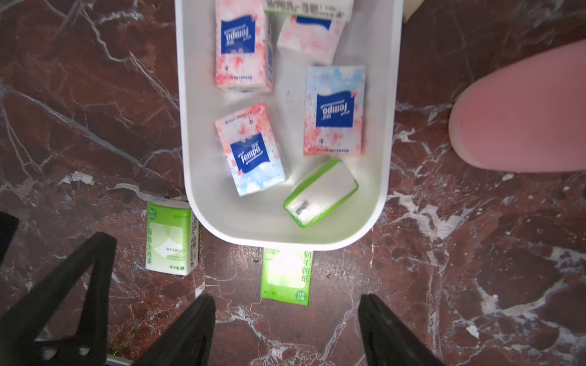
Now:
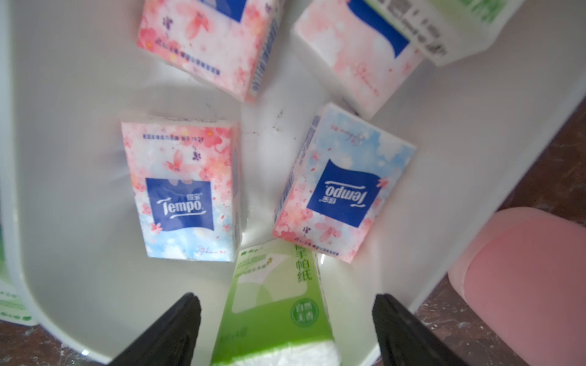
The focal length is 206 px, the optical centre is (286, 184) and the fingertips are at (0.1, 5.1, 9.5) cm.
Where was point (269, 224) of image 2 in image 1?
[304, 161]
